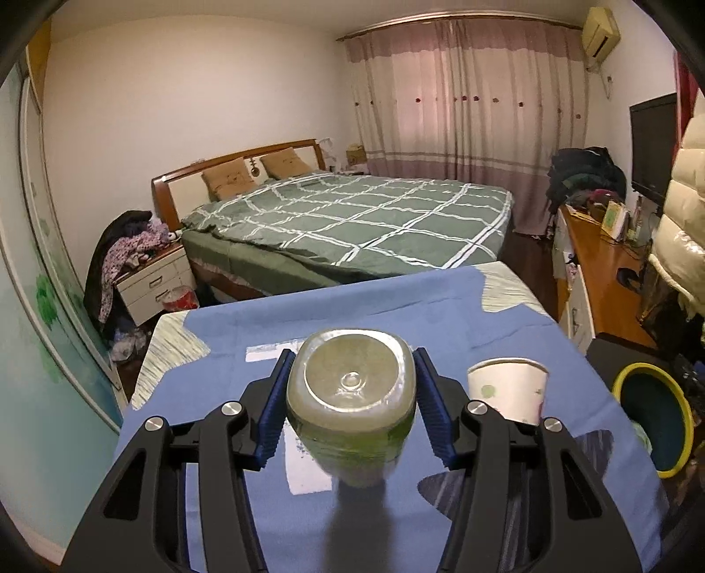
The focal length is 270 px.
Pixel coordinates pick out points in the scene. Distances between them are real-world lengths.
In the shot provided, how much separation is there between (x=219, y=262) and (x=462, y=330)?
1476 mm

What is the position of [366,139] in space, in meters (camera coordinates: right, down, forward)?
(0.218, -1.986, 3.180)

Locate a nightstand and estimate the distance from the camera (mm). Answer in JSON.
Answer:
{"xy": [154, 282], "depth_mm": 1550}

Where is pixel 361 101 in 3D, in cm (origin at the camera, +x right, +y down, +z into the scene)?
(15.3, -248.6, 292.7)

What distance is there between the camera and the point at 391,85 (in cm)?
260.4

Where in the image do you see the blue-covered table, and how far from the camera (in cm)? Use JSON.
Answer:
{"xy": [396, 309], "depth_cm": 39.7}

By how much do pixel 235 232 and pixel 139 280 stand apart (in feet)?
2.650

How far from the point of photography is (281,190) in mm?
2167

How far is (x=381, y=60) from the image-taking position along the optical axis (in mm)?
2462

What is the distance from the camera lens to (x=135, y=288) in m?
1.429

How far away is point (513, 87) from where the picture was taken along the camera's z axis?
1.833 m

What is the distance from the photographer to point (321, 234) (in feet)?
4.096

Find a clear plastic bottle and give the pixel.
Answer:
[351, 397]

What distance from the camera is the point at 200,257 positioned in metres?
1.645

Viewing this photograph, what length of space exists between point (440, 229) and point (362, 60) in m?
3.089

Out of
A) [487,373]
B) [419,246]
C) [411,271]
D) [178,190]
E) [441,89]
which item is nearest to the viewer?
[487,373]

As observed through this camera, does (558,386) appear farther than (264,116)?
No

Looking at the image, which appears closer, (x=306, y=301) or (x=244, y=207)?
(x=306, y=301)

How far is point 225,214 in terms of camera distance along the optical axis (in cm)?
176.5

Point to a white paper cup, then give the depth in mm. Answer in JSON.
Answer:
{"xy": [506, 390], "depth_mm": 197}

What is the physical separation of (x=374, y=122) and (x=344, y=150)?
0.569 m
